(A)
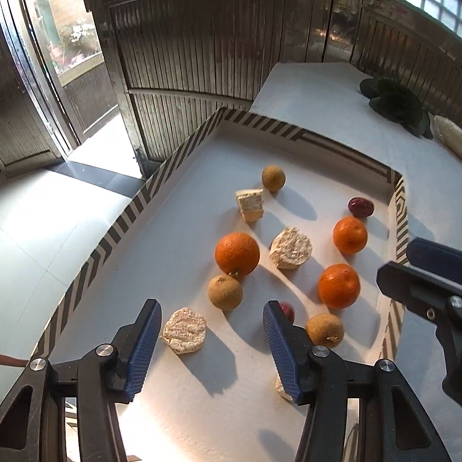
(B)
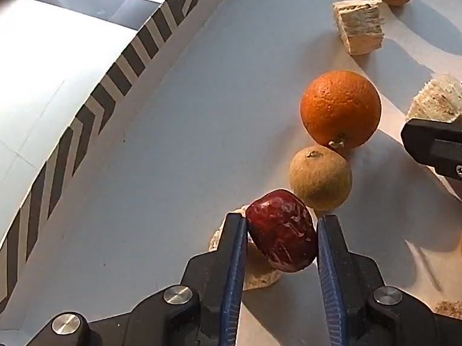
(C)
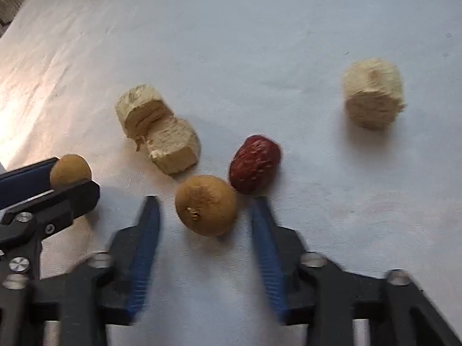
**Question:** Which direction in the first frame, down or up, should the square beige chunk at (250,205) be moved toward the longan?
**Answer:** down

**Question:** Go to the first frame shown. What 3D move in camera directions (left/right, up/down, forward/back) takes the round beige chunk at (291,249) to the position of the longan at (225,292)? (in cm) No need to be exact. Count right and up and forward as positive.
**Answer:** -5, -3, -2

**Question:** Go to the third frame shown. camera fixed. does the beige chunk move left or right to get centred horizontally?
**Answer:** left

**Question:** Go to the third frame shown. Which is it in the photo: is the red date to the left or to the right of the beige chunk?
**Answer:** left

